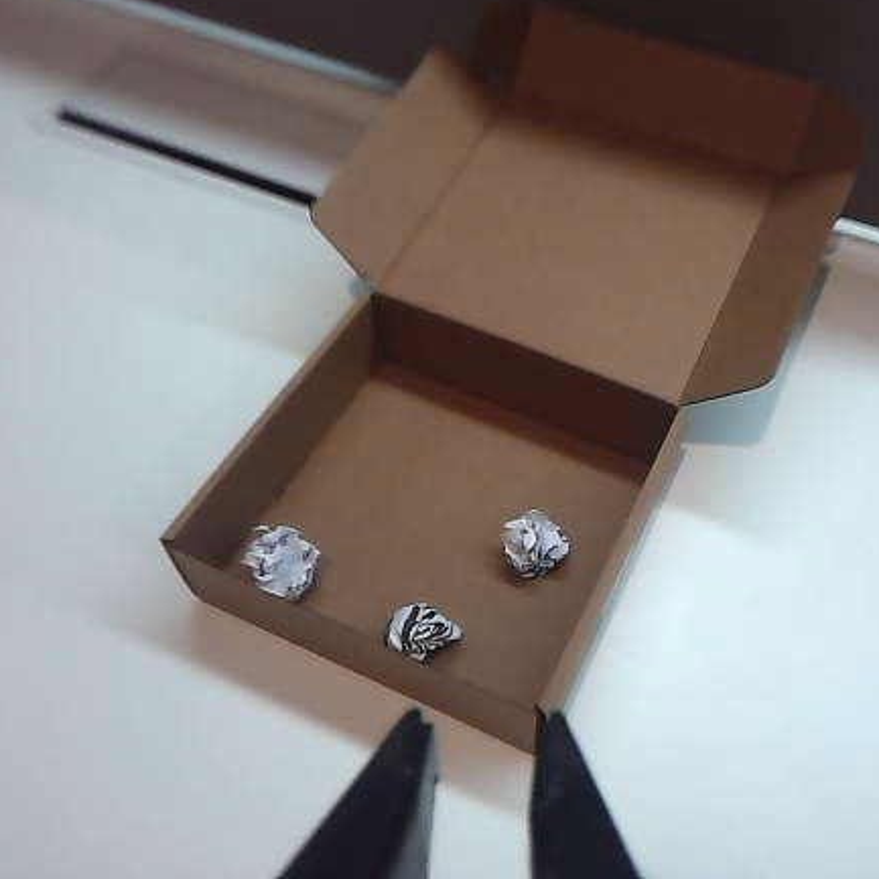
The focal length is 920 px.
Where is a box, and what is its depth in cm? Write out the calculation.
Pixel: (585, 218)
Opposite edges: (368, 675), (657, 43)
Size in the image = √((657 - 368)² + (675 - 43)²) = 695 px
True size ≈ 41.2 cm
Depth = focal length × true size / size in the image = 920 × 41.2 / 695 = 54.5 cm
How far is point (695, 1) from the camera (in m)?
0.57
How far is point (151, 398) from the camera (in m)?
0.56
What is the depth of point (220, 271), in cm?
62.1
